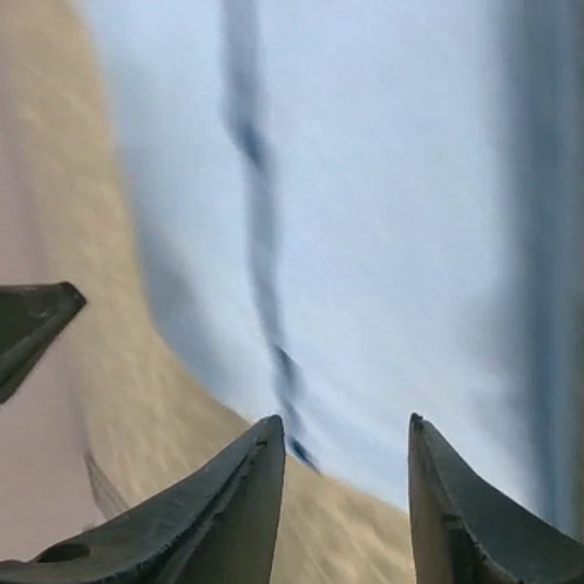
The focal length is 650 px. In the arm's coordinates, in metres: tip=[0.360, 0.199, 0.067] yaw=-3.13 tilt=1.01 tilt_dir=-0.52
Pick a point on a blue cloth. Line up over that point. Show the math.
Blue cloth: pixel (355, 145)
Where the gripper would land: (501, 376)
Error right in the picture ≈ -0.054 m
Error up in the picture ≈ 0.055 m
Picture right, in the arm's axes = (cos(yaw), sin(yaw)) = (cos(-3.13), sin(-3.13)) = (-1.000, -0.012)
Picture up, in the arm's axes = (-sin(yaw), cos(yaw)) = (0.012, -1.000)
Move = error right · picture right + error up · picture up = -0.054 · (-1.000, -0.012) + 0.055 · (0.012, -1.000) = (0.055, -0.054) m
Target = tip + move = (0.360, 0.199) + (0.055, -0.054) = (0.415, 0.145) m
Length of the move = √(0.055² + (-0.054)²) = 0.077 m
Lined up to begin with (within 0.02 m)? 0.077 ≥ 0.02, so no
